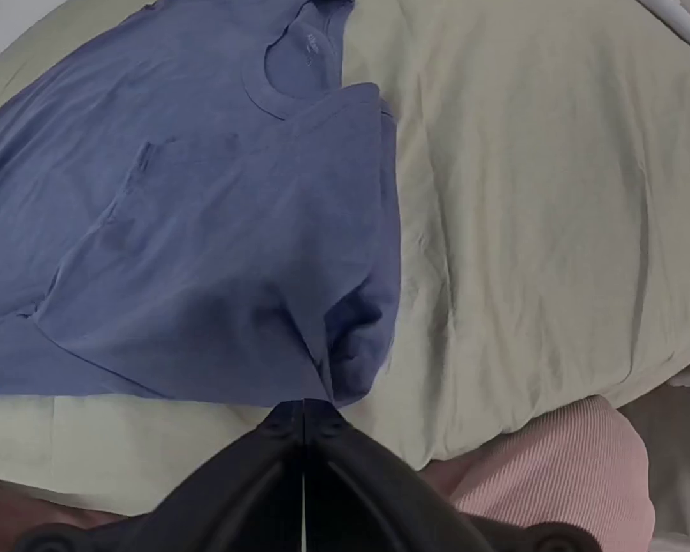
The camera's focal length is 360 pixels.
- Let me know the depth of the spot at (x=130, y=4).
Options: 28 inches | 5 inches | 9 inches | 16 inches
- 16 inches
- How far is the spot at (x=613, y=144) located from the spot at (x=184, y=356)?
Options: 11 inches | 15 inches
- 11 inches
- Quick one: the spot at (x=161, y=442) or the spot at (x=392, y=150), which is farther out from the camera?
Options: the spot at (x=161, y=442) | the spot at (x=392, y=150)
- the spot at (x=392, y=150)
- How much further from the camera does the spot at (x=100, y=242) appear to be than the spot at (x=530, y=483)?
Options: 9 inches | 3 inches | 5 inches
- 3 inches
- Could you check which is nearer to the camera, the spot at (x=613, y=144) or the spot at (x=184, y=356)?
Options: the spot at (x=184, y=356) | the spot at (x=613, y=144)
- the spot at (x=184, y=356)
